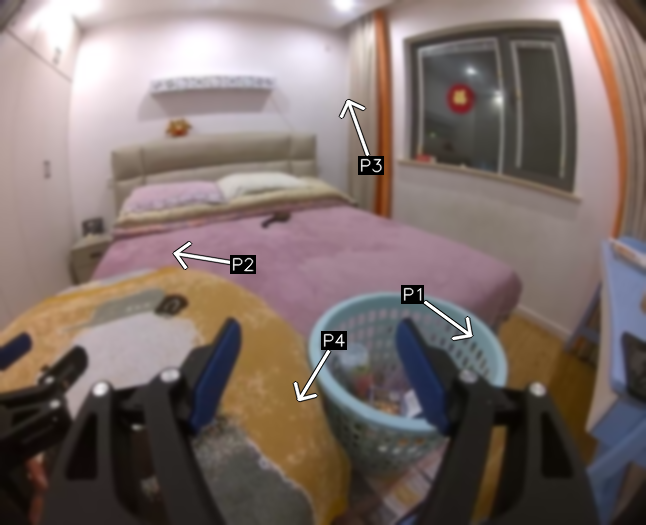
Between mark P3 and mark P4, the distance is 3035 mm.
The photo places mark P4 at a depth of 220 mm.
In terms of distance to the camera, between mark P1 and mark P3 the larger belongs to mark P3.
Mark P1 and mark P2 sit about 1139 mm from each other.
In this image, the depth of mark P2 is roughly 1045 mm.
